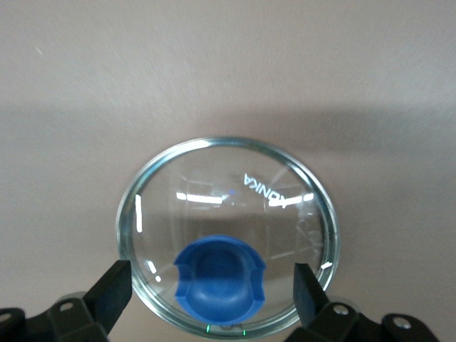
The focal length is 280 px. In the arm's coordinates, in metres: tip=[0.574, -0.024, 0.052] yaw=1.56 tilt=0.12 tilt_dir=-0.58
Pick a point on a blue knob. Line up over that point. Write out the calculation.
Blue knob: at (217, 281)
Going straight down, the gripper lands at: (214, 271)
Gap right in the picture: about 0.002 m
Gap up in the picture: about -0.006 m
Picture right, in the arm's axes = (cos(yaw), sin(yaw)) = (cos(1.56), sin(1.56)) = (0.011, 1.000)
Picture up, in the arm's axes = (-sin(yaw), cos(yaw)) = (-1.000, 0.011)
Move = gap right * picture right + gap up * picture up = 0.002 * (0.011, 1.000) + (-0.006) * (-1.000, 0.011) = (0.006, 0.002) m
Target = tip + move = (0.574, -0.024) + (0.006, 0.002) = (0.580, -0.022) m
Distance to move = sqrt(0.006^2 + 0.002^2) = 0.006 m
Lined up to begin with (within 0.02 m)? 0.006 < 0.02, so yes
